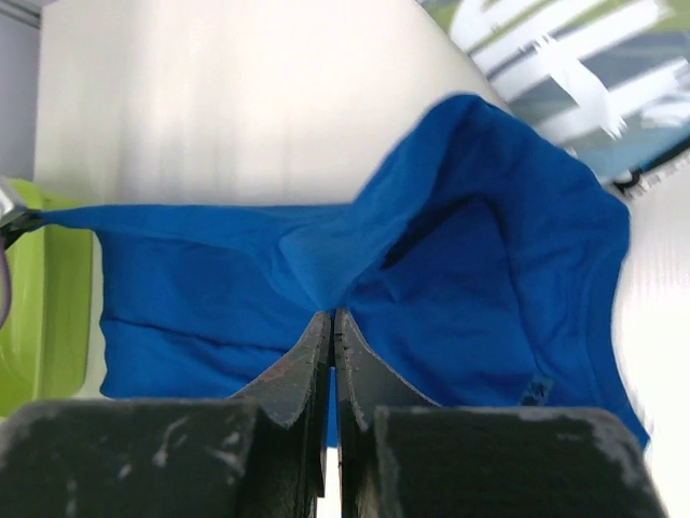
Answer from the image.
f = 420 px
Need the camera-distance difference: point (111, 196) minus point (616, 135). -> 344 mm
Guess how far point (465, 278) is from the lens. -> 352 mm
Which one is deeper in the image, point (285, 289) or point (224, 464)? -> point (285, 289)
Please tell me the depth of point (537, 357) as seen from the camera. -> 324 mm
Could you tell me how far apart point (224, 464) and point (616, 135) really are? -> 325 mm
